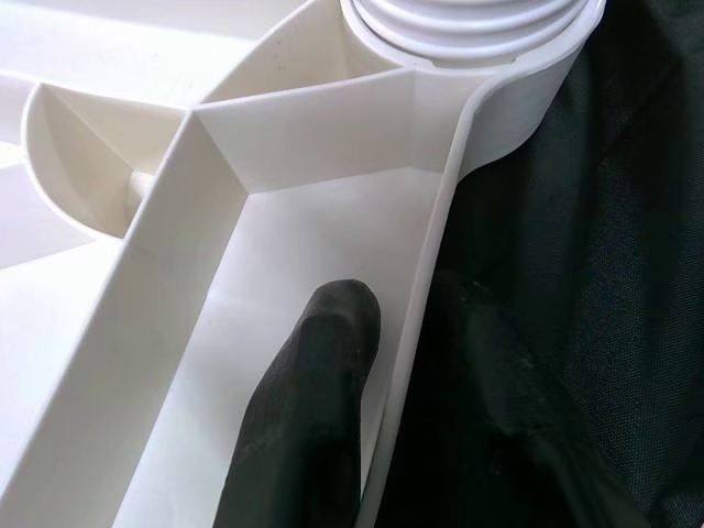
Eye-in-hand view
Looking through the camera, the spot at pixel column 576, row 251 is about 10.8 centimetres away.
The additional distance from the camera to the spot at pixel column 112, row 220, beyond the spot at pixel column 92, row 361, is 4.7 centimetres.
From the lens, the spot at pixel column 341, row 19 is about 12.3 centimetres away.
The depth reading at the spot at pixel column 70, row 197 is 12.9 centimetres.
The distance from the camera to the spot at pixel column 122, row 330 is 9.7 centimetres.
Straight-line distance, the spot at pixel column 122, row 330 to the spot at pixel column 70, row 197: 5.7 centimetres.
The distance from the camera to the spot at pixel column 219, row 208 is 12.6 centimetres.
